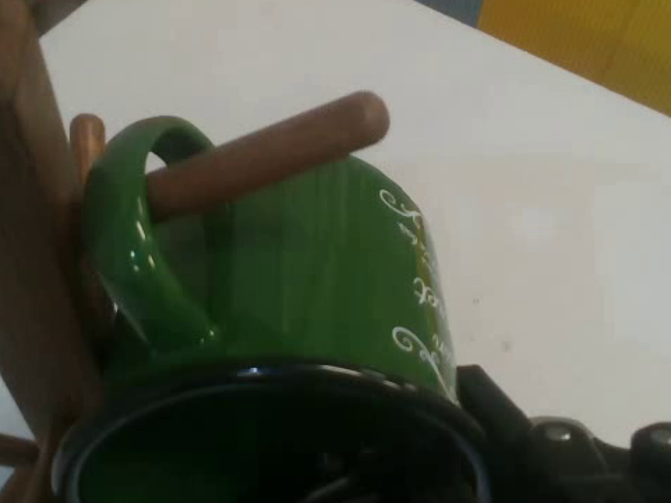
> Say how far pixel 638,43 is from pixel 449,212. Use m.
About 0.487 meters.
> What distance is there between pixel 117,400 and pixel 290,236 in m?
About 0.048 meters.
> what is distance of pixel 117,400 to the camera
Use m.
About 0.137 meters.
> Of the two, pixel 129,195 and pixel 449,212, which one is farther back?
Pixel 449,212.
